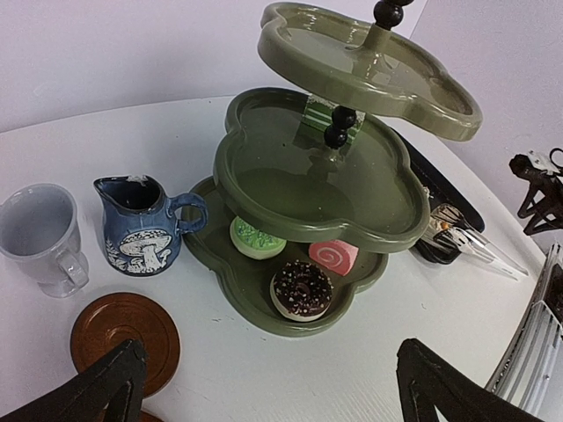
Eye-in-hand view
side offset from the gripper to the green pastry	left: 0.021 meters
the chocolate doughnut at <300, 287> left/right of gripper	right
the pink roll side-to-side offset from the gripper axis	right: 0.076 meters
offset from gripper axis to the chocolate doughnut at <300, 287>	right: 0.028 meters and down: 0.120 meters
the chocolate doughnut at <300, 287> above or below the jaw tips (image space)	above
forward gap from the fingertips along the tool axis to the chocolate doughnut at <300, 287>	0.177 meters
